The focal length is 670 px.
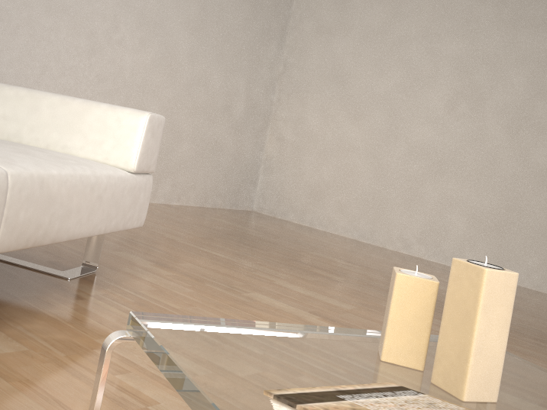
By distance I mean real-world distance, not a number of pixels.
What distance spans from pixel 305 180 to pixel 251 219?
0.65 meters

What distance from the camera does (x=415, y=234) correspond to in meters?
4.91

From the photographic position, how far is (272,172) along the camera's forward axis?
5653mm

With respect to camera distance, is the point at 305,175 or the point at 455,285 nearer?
the point at 455,285

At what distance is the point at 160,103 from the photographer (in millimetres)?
4629

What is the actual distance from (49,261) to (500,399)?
1724 mm

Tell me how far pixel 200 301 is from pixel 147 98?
2552mm

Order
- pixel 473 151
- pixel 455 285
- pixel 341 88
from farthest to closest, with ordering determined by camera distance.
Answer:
pixel 341 88 > pixel 473 151 > pixel 455 285

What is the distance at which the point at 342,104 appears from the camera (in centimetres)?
529

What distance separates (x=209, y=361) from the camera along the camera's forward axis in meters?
0.91

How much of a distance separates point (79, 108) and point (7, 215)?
0.78 m

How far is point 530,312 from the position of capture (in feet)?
11.6

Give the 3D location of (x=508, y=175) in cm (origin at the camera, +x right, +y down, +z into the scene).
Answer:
(154, -20, 455)

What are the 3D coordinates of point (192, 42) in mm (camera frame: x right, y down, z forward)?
(-590, -1178, 4738)

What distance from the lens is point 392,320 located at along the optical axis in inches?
42.6

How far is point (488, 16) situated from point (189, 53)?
83.7 inches

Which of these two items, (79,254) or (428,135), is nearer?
(79,254)

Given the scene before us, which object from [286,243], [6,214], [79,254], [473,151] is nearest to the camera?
[6,214]

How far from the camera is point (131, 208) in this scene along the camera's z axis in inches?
84.6

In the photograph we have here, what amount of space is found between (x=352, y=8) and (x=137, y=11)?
186 centimetres

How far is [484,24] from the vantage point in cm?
466

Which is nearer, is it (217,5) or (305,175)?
(217,5)

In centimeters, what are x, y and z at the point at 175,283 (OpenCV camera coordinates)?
(-35, 28, 245)
